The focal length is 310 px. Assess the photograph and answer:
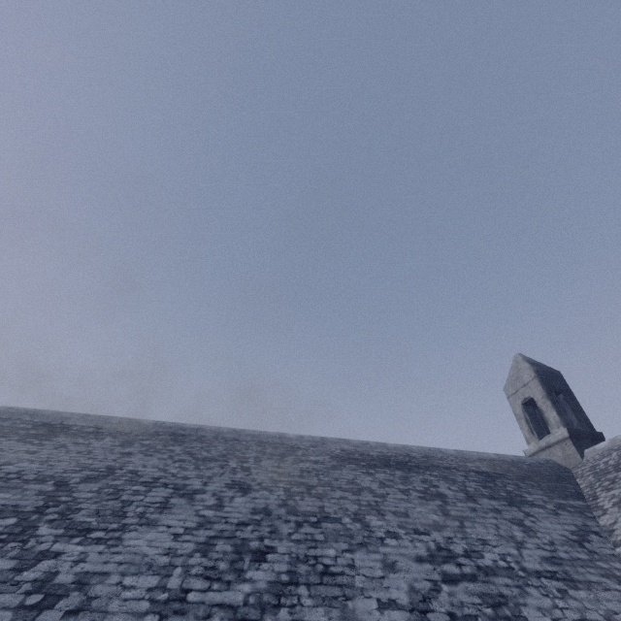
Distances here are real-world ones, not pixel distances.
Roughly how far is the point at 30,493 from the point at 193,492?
101 inches

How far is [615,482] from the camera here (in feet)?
23.0

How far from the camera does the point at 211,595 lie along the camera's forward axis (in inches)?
145

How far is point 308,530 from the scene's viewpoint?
16.5ft

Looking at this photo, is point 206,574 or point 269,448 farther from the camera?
point 269,448

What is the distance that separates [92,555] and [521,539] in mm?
6845

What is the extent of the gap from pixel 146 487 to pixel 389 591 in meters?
4.38

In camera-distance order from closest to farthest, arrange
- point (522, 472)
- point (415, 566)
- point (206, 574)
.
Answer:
point (206, 574), point (415, 566), point (522, 472)

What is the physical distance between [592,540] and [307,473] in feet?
18.2

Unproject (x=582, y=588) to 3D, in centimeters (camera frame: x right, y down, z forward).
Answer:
(406, 415, 463)

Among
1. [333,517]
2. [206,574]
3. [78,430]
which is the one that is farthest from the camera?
[78,430]

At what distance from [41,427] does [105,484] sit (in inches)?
139

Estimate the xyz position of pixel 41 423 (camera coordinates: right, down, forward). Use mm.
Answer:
(-6717, 2820, 7746)

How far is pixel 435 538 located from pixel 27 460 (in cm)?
780

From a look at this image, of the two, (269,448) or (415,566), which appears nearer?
(415,566)

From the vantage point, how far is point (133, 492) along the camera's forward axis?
18.0ft

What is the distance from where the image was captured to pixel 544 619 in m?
4.02

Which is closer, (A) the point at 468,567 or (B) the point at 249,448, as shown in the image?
(A) the point at 468,567

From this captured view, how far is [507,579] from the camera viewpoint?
459 cm

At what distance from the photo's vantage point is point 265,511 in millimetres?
5395

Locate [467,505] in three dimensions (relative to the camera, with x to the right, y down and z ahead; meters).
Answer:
(3.25, 4.04, 6.44)

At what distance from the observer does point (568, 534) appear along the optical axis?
19.5ft

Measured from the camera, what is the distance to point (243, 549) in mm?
4449
